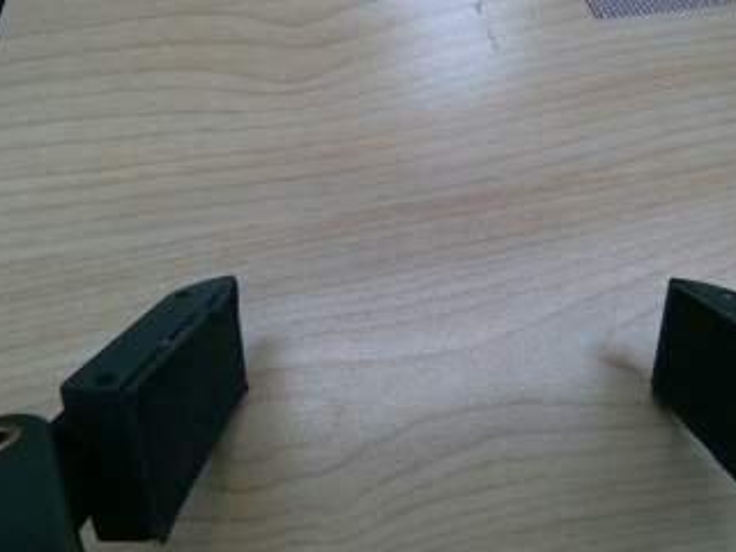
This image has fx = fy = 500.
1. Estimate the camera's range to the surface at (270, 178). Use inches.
About 5.1 in.
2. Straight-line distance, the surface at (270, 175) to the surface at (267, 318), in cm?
About 3.9 cm.
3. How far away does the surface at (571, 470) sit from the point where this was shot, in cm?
About 9.2 cm.
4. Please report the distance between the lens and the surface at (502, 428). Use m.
About 0.096 m.
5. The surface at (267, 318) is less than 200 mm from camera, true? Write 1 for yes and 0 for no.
1
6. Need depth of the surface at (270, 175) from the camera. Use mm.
About 129 mm.
